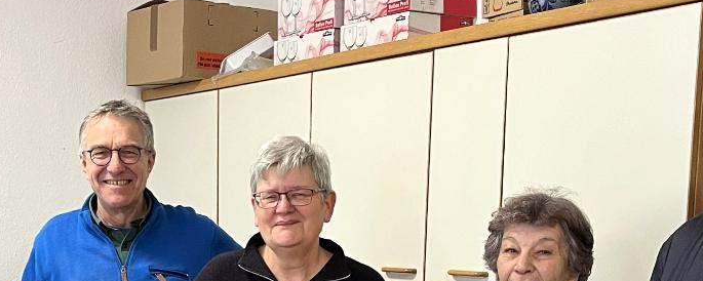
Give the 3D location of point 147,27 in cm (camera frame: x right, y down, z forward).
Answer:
(-79, -44, 412)

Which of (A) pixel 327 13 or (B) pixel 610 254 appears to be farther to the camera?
(A) pixel 327 13

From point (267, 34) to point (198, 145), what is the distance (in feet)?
1.59

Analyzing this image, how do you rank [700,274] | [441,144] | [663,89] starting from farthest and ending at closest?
1. [441,144]
2. [663,89]
3. [700,274]

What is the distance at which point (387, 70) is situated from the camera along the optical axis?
3.13 meters

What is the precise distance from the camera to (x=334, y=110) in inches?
130

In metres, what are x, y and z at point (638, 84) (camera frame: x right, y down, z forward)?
(0.64, -0.12, 2.51)

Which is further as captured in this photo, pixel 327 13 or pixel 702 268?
pixel 327 13

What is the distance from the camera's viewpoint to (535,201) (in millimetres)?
2351

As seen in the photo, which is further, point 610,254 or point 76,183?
point 76,183

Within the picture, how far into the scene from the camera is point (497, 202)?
283cm

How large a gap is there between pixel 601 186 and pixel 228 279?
0.92m

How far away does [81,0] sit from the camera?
4.24 m

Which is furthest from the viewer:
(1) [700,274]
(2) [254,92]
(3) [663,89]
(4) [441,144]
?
(2) [254,92]

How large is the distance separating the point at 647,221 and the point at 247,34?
1.98 metres

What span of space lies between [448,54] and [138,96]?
181 cm

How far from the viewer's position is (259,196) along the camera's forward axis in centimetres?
223

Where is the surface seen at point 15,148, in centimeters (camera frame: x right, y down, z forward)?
(-131, 3, 408)

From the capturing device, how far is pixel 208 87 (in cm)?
388

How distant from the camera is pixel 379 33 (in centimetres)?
320

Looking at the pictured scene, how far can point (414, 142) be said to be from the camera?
3.06 metres

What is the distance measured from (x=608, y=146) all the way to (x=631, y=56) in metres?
0.21

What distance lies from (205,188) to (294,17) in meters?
0.77
